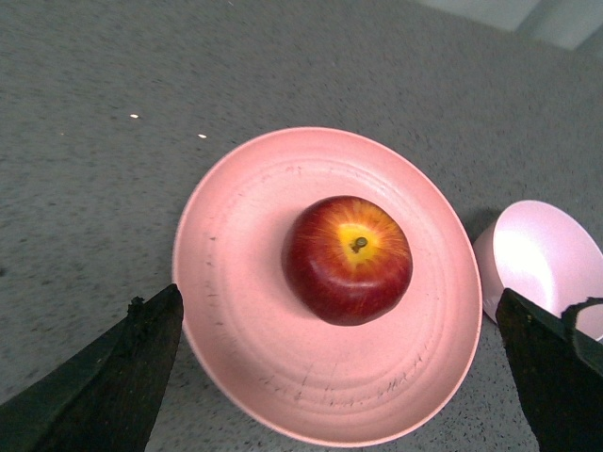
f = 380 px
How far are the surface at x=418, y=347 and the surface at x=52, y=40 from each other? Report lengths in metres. approximately 0.373 metres
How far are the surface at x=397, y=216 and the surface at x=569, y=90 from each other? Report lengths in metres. approximately 0.396 metres
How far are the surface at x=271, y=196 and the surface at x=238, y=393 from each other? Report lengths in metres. approximately 0.143 metres
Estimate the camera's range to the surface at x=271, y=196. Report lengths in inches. approximately 11.5 inches
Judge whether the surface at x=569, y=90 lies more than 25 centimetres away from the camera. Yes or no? yes
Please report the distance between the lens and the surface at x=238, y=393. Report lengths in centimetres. approximately 21.1 centimetres
